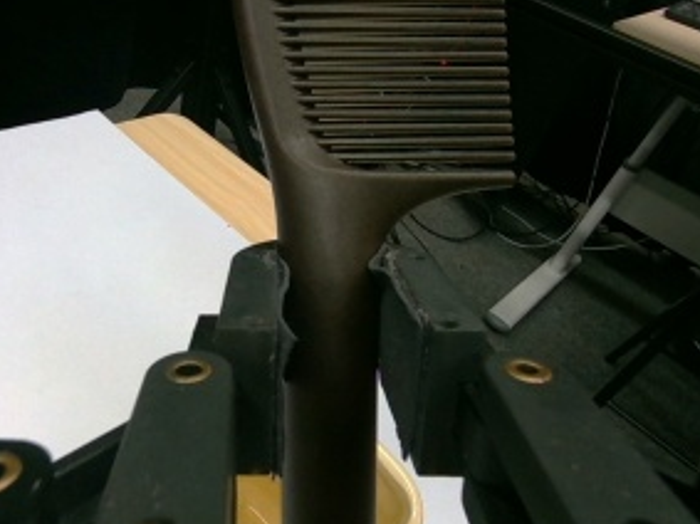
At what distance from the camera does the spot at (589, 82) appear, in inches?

64.6 in

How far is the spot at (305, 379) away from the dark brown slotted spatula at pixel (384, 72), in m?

0.060 m

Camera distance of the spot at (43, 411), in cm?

27.2 cm

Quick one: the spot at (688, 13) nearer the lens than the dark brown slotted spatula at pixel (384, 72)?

Nope

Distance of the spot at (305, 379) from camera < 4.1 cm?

Nope

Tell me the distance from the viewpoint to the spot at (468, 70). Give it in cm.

10.7 cm

